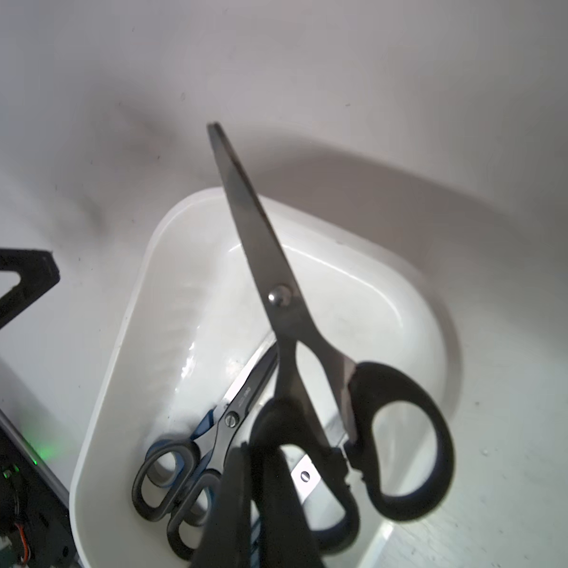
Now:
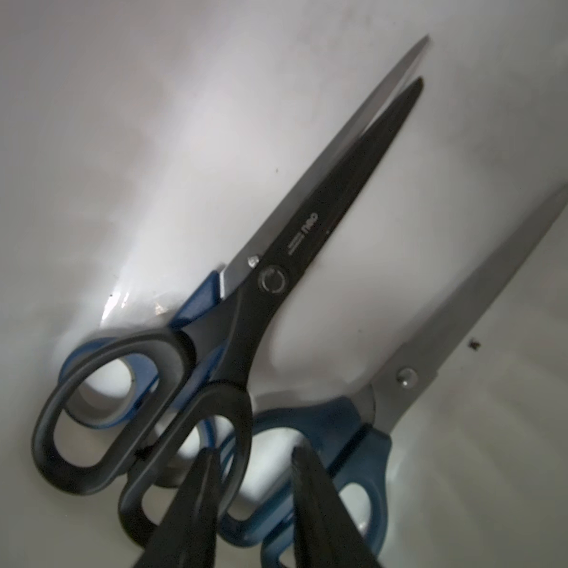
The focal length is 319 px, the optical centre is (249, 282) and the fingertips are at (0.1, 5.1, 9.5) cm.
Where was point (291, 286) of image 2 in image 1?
[241, 420]
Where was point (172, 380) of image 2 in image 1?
[187, 464]
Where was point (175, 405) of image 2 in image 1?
[189, 477]
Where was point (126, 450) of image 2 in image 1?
[170, 500]
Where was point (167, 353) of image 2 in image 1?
[187, 453]
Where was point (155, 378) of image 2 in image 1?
[184, 465]
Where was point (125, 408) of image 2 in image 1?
[173, 478]
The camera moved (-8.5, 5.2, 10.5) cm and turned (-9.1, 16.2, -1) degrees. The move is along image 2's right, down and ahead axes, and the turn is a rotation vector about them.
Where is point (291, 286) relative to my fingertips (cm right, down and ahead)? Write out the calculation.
Same point in image 1: (241, 420)
Lens distortion: small
Without the rotation = (241, 420) rotated by (9.1, -16.2, 1) degrees = (148, 367)
Disparity in x = 148 − 291 = -143 px
Pixels from centre = 148 − 249 = -101 px
Depth = (focal length × move right − pixels from centre × move ahead) / disparity = (319 × (-8.5) − (-101) × 10.5) / (-143) = (-2711.5 − (-1060.5)) / (-143) = -1651 / (-143) = 11.5 cm
Right of the camera = (x − centre x) × depth / focal length = (291 − 249) × 11.5 / 319 = 1.5 cm
Down from the camera = (y − centre y) × depth / focal length = (286 − 282) × 11.5 / 319 = 0.1 cm
Offset = (right, down, depth) − fingertips = (1.5, 0.1, 11.5) − (0.1, 5.1, 9.5) = (1.4, -5.0, 2.0) cm
If I closed now, would that point be between the fingertips? no
